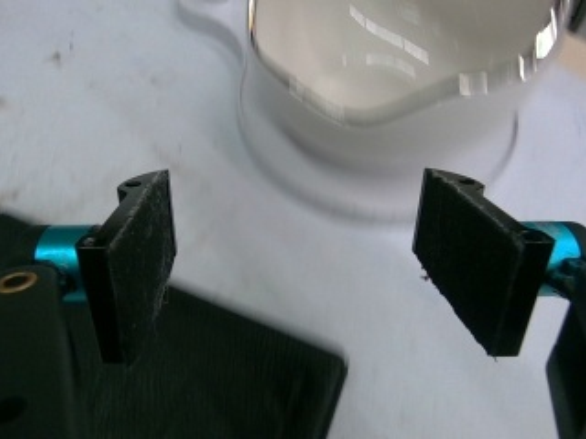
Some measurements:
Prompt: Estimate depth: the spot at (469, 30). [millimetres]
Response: Looks like 196 millimetres.

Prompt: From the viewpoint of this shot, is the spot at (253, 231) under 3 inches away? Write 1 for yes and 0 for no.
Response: 0

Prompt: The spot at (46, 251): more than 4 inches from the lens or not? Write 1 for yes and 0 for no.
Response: 0

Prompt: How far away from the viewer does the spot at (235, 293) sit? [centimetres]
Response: It's about 19.4 centimetres away.

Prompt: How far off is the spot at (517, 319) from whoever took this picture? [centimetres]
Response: 8.2 centimetres from the camera.

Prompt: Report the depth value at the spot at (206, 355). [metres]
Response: The spot at (206, 355) sits about 0.162 metres away.

